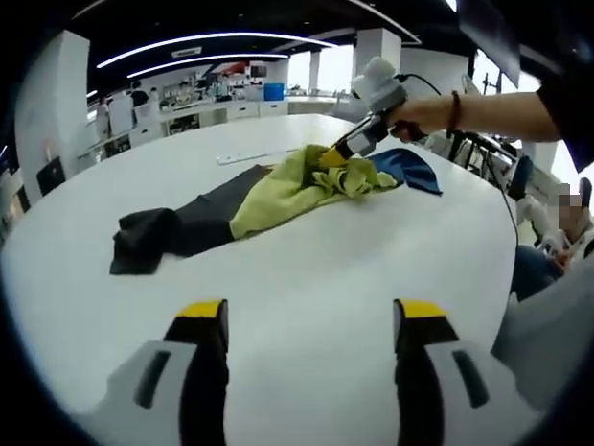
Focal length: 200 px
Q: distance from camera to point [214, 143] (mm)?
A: 599 millimeters
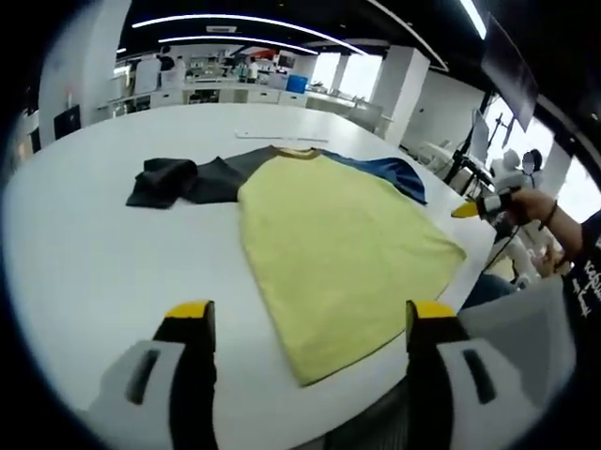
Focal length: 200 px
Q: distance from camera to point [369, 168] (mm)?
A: 491 millimeters
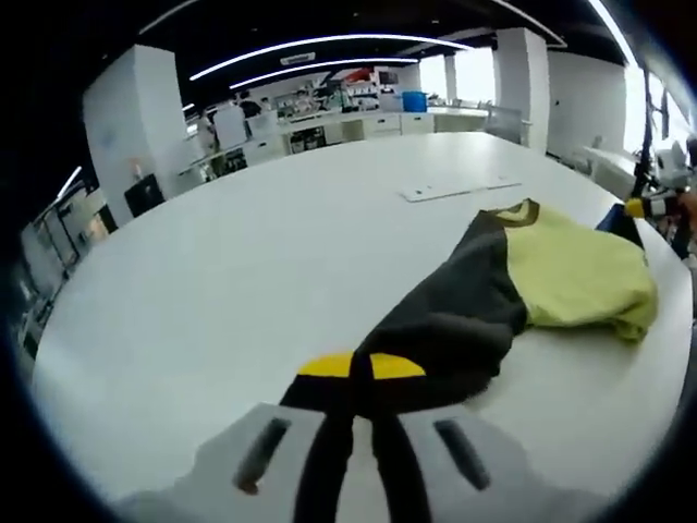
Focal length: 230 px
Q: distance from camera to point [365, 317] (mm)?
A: 216 millimeters
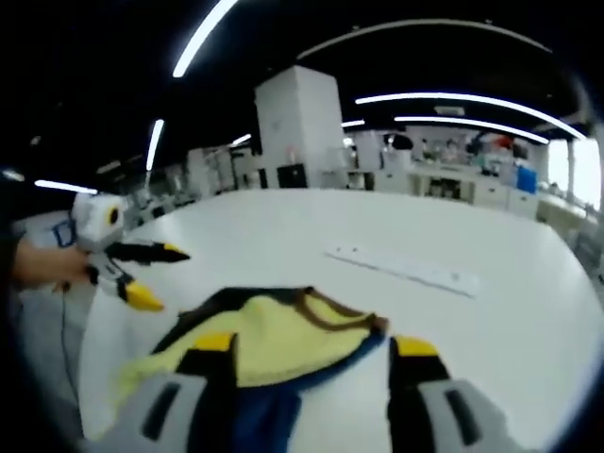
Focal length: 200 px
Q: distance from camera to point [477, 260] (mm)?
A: 290 millimeters
